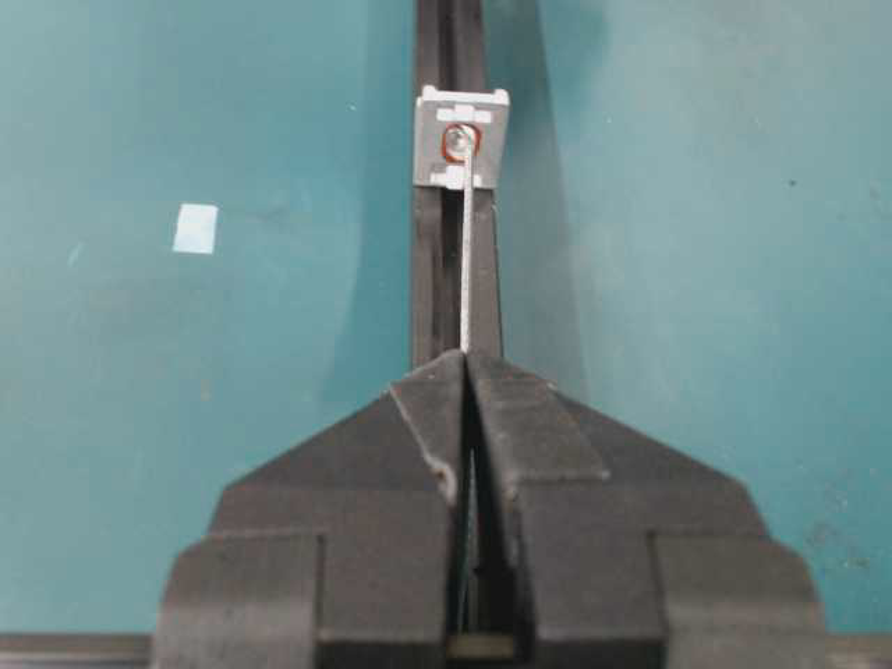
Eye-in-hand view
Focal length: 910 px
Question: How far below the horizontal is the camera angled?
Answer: 55°

